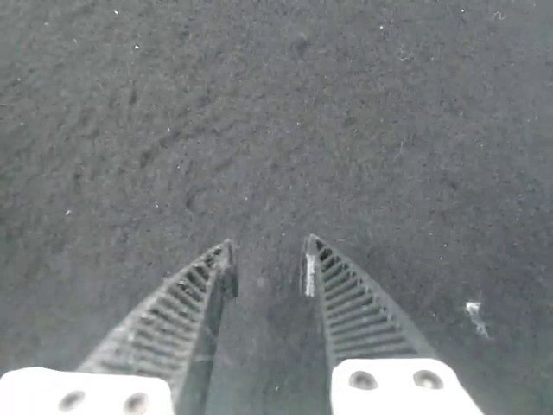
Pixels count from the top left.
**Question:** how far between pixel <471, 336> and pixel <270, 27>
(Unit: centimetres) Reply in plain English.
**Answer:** Pixel <471, 336> and pixel <270, 27> are 16.9 centimetres apart.

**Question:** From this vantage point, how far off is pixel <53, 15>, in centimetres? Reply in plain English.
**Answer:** Measured from the camera, pixel <53, 15> is 19.3 centimetres away.

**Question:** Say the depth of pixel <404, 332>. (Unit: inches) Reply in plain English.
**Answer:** Pixel <404, 332> is at a depth of 3.6 inches.

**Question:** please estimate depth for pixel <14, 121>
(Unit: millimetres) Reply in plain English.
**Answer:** Along the camera's viewing axis, pixel <14, 121> is 175 millimetres out.

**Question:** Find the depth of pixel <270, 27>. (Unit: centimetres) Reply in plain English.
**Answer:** The distance from the camera to pixel <270, 27> is 19.9 centimetres.

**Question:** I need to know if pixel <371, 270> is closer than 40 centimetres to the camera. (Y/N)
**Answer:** Y

